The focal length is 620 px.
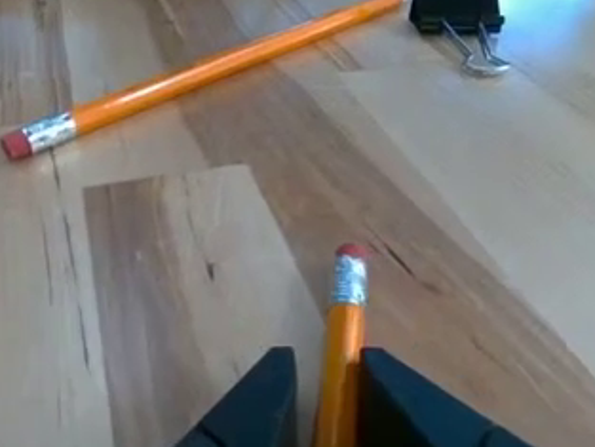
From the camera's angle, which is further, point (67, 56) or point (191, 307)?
point (67, 56)

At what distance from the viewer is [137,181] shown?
177mm

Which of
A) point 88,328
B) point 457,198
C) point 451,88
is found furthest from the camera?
point 451,88

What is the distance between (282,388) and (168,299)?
5.9 centimetres

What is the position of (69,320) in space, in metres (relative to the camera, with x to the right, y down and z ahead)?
(-0.049, 0.021, 0.131)

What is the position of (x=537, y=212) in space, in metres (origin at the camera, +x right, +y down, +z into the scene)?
(0.066, -0.003, 0.175)

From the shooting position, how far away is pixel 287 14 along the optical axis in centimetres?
30.0

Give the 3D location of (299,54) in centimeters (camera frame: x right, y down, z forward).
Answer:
(0.1, -6.7, 25.4)

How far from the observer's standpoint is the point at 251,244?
157 mm

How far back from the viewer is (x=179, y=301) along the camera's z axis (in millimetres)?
138

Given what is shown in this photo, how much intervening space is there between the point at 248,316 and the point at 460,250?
0.06 m

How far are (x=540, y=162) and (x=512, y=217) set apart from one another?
0.04 m

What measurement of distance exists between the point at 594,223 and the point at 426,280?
0.185 feet

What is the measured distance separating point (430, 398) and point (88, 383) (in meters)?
0.07

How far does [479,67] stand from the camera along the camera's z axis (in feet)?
0.82

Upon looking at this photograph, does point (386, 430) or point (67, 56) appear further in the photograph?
point (67, 56)

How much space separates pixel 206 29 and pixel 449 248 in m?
0.17

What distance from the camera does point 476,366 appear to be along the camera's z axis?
5.04 inches

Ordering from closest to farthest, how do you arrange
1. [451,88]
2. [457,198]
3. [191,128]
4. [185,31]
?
1. [457,198]
2. [191,128]
3. [451,88]
4. [185,31]

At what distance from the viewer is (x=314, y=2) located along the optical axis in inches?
12.35

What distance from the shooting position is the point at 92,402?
11.4cm

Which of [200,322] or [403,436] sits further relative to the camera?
[200,322]

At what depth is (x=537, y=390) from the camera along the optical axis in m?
0.12
